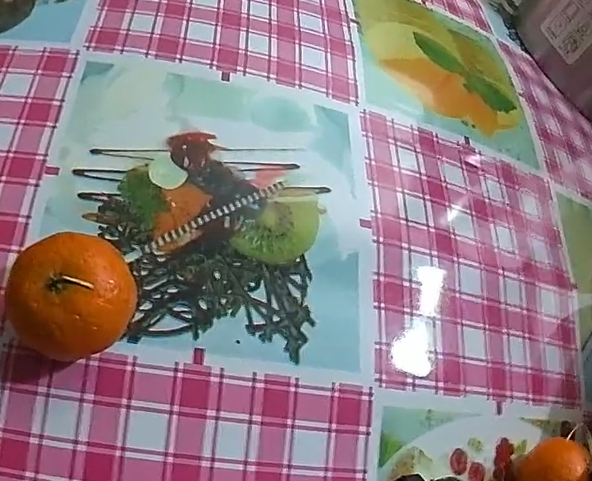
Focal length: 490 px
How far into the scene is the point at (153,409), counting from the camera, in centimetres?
14 centimetres
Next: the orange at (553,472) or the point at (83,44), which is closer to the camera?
The orange at (553,472)
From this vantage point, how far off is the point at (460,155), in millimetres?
236 millimetres
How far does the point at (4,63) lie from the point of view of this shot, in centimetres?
17 centimetres
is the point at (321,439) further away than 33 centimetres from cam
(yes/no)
No
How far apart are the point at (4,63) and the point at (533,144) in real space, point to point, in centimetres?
28 centimetres
